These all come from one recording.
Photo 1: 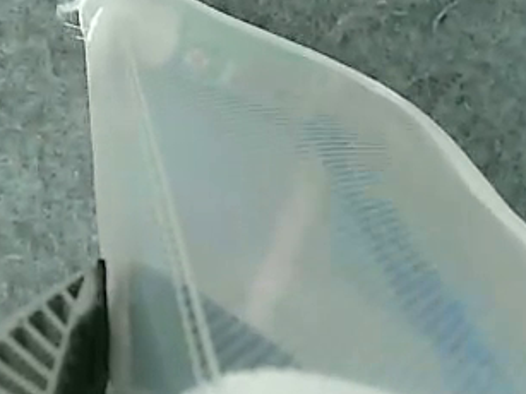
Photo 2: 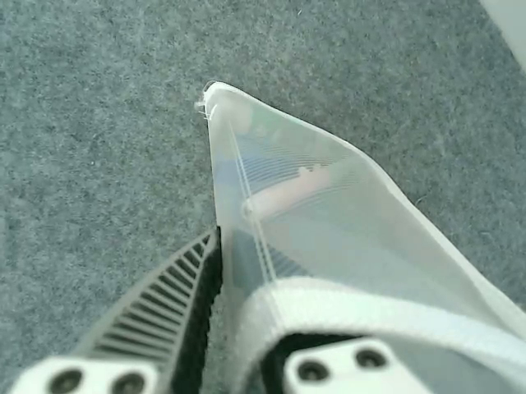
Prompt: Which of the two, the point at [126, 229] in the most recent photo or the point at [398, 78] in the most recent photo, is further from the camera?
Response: point at [398, 78] in the most recent photo

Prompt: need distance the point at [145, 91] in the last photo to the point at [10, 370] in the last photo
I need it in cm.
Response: 20.2

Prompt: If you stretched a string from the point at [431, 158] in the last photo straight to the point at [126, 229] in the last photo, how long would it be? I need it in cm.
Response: 23.8

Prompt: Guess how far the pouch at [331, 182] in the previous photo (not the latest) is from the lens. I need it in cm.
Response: 25.7

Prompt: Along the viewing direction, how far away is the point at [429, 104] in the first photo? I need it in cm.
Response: 28.3

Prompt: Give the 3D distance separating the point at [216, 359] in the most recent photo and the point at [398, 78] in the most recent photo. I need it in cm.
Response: 25.7

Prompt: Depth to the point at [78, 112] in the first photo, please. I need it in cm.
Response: 25.3

